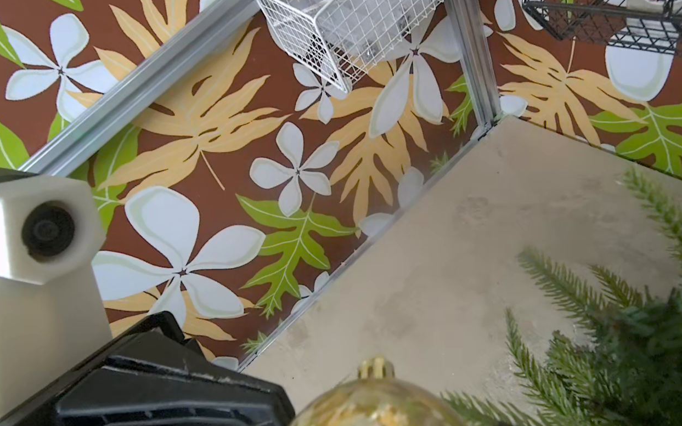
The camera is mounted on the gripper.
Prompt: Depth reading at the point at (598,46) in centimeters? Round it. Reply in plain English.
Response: The camera sees the point at (598,46) at a depth of 47 centimetres.

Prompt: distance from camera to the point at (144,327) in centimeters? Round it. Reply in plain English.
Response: The estimated depth of the point at (144,327) from the camera is 19 centimetres.

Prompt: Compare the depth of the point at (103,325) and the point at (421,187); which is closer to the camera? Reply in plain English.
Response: For the point at (103,325) versus the point at (421,187), closer to the camera is the point at (103,325).

